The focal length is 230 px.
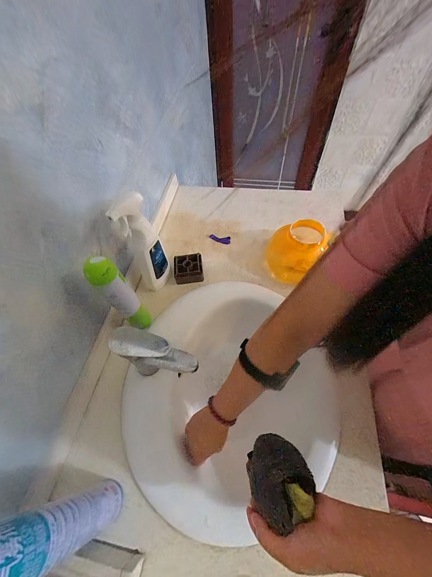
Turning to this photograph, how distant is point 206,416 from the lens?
1.523 feet

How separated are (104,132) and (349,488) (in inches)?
33.23

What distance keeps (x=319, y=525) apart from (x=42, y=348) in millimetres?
464

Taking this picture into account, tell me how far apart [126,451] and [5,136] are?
0.557 meters

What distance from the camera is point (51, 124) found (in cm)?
37.9

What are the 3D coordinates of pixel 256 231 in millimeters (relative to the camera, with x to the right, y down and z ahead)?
(132, -188, 761)

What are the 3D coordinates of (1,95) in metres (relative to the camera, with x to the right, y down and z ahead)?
(-0.281, -0.252, 0.303)

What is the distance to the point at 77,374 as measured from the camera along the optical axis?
1.571 ft

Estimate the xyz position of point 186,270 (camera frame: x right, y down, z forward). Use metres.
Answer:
(-0.082, -0.049, 0.640)

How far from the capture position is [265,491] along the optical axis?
0.892 feet

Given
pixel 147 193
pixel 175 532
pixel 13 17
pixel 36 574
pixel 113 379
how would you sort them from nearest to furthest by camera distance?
pixel 36 574 < pixel 13 17 < pixel 175 532 < pixel 113 379 < pixel 147 193

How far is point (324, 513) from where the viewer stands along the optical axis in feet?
0.867

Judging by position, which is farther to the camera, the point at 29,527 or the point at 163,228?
the point at 163,228

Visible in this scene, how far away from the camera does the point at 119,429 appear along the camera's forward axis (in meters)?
0.481

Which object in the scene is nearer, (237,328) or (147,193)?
(237,328)

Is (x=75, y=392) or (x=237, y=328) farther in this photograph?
(x=237, y=328)

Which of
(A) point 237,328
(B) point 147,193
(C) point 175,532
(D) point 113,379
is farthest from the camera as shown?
(B) point 147,193

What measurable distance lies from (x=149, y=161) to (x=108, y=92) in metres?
0.180

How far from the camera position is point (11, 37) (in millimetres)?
308

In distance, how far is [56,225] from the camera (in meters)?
0.395

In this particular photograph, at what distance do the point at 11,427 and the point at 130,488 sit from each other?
0.227 m

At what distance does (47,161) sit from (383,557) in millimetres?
663

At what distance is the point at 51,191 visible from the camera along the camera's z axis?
38.8 cm
